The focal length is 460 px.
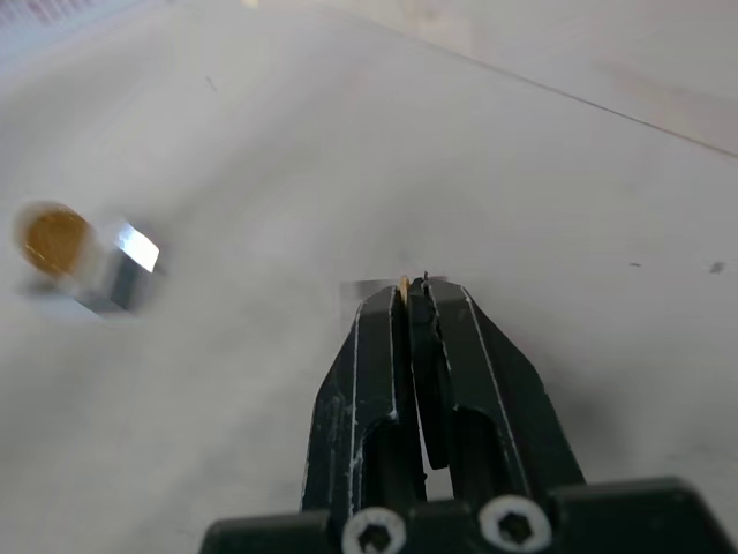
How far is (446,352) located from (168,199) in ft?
0.462

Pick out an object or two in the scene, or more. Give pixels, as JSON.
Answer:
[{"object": "clear cube", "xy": [113, 264]}]

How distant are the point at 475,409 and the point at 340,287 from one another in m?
0.084

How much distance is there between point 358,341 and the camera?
0.075 meters

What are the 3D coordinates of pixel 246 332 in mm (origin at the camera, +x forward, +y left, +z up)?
(139, 35, -17)

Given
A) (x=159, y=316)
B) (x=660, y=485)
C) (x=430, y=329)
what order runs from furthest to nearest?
(x=159, y=316) → (x=430, y=329) → (x=660, y=485)

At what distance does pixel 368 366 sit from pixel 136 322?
10.7 cm

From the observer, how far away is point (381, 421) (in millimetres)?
62

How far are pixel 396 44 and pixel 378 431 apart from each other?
203 mm

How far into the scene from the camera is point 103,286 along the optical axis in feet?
0.493

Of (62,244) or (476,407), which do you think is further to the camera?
(62,244)

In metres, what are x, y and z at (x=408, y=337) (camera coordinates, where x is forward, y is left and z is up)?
(0.078, -0.008, -0.010)

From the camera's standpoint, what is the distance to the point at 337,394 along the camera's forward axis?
0.067 metres

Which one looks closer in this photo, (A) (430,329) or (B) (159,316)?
(A) (430,329)

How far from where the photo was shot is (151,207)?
6.72 inches

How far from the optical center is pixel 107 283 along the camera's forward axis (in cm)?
15.1

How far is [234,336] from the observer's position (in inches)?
5.45

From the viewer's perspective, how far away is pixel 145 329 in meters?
0.145
